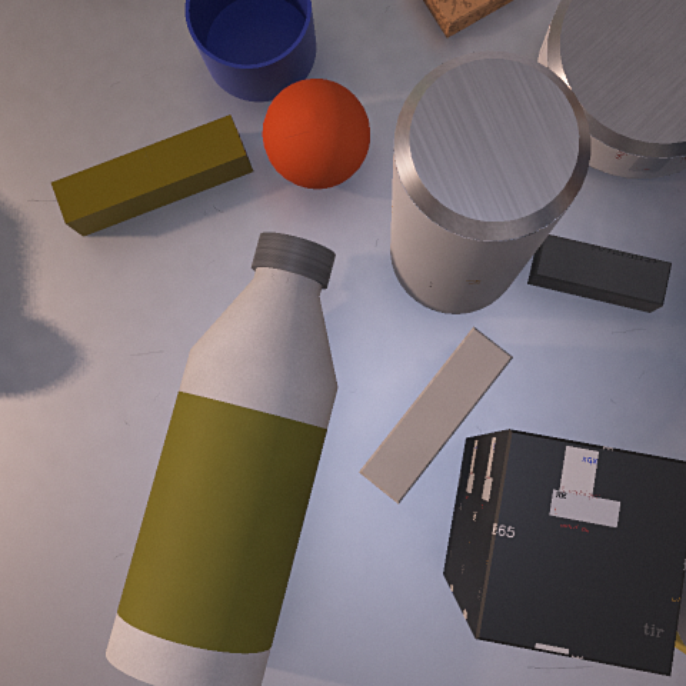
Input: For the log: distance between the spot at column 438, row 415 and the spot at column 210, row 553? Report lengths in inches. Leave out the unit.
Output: 4
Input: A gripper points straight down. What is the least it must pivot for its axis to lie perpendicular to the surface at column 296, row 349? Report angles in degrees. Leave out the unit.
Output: 39
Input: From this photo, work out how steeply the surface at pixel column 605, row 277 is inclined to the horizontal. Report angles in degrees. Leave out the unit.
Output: 0
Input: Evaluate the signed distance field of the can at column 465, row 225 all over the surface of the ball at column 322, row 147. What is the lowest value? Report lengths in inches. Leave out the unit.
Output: 1
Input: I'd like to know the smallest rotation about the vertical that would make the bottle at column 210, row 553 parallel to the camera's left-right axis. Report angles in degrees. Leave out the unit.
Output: 76
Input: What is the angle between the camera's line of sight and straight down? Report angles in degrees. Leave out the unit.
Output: 8
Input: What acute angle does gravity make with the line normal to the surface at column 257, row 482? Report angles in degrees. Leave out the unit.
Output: 25
